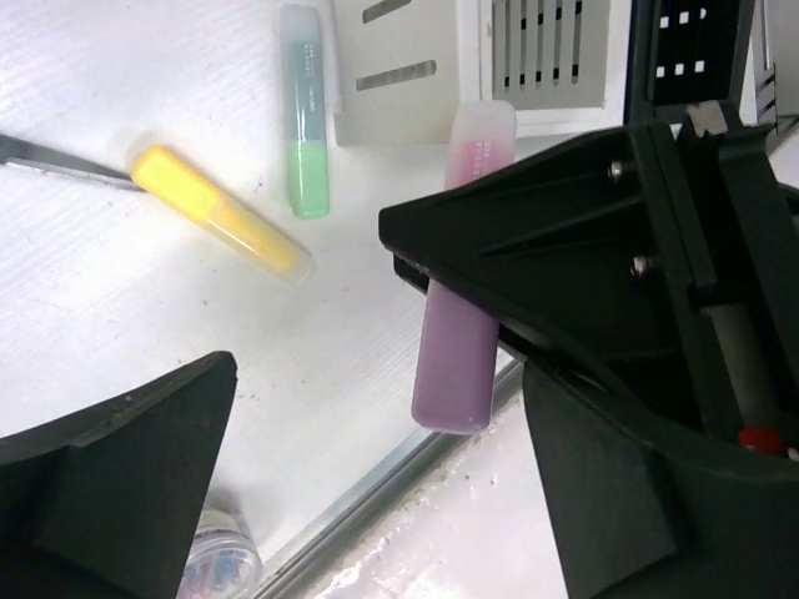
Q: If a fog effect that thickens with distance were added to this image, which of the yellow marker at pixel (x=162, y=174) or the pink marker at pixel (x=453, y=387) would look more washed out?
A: the yellow marker
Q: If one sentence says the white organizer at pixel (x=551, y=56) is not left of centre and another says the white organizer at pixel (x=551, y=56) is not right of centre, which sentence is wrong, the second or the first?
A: the second
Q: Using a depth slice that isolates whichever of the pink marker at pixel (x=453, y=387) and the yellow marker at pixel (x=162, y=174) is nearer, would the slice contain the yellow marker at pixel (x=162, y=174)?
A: no
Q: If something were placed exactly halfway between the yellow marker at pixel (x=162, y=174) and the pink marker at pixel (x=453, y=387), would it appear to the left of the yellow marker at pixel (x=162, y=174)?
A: no
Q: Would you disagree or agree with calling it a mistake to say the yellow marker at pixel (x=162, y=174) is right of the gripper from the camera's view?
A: agree
